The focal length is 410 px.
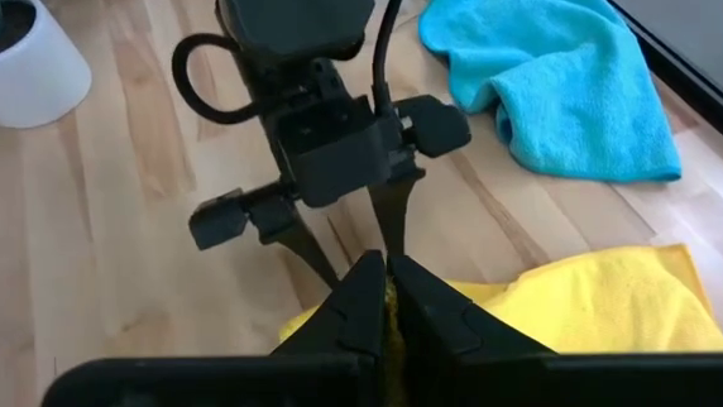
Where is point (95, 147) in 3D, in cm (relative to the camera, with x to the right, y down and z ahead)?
(-23.6, -5.0, 35.8)

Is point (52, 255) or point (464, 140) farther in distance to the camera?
point (52, 255)

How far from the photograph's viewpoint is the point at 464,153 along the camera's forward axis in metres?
0.361

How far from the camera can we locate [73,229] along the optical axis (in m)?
0.320

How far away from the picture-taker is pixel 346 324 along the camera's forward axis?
66 millimetres

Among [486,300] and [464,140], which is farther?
[486,300]

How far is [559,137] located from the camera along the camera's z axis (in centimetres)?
35.4

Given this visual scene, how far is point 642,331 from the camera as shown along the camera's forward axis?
27.6 cm

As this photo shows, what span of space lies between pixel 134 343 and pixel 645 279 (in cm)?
36.6

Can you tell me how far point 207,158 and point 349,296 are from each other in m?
0.312

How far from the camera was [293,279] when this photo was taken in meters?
0.304

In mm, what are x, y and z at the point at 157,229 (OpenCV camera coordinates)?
(-161, 20, 321)

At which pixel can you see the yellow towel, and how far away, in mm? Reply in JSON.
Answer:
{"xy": [592, 306], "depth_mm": 283}

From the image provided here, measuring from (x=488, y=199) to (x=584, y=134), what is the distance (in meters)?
0.107

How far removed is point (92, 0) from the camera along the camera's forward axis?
458mm

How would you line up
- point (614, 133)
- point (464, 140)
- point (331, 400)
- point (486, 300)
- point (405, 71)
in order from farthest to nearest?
point (405, 71)
point (614, 133)
point (486, 300)
point (464, 140)
point (331, 400)

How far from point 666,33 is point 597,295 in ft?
1.070

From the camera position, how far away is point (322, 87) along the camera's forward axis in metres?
0.228
